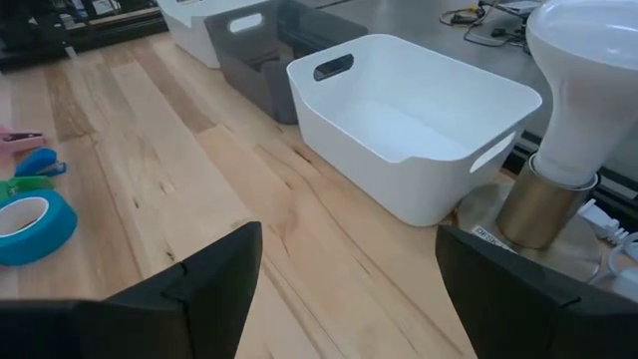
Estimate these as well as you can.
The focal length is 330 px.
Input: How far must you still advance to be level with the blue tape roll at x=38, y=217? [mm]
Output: 149 mm
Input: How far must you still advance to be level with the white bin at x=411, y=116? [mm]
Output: 286 mm
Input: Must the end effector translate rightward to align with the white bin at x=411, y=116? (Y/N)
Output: Y
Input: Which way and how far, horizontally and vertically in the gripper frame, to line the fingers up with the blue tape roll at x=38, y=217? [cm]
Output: Left by 25.0 cm, down by 6.9 cm
